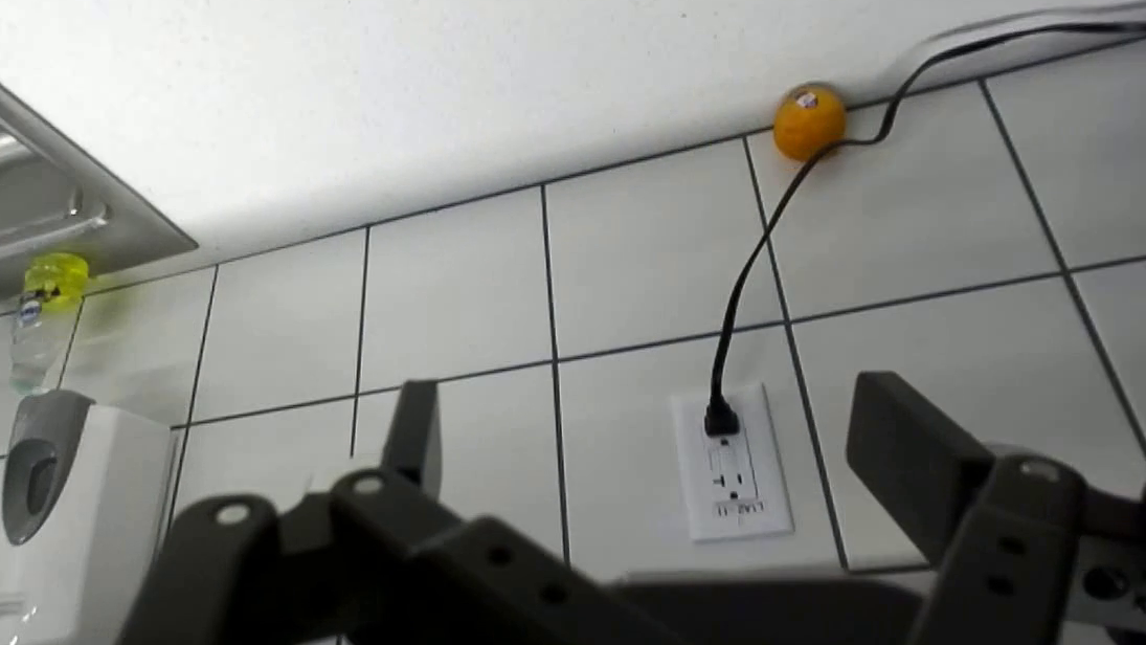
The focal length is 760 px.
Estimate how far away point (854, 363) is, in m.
0.601
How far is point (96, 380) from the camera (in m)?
0.883
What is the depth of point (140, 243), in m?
0.868
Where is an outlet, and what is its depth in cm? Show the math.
Pixel: (736, 464)
Opposite edges: (679, 473), (778, 457)
Apparent span = √((778 − 679)² + (473 − 457)²) = 100 px
True span ≈ 7.6 cm
Depth = focal length × true span / apparent span = 760 × 7.6 / 100 = 57.8 cm
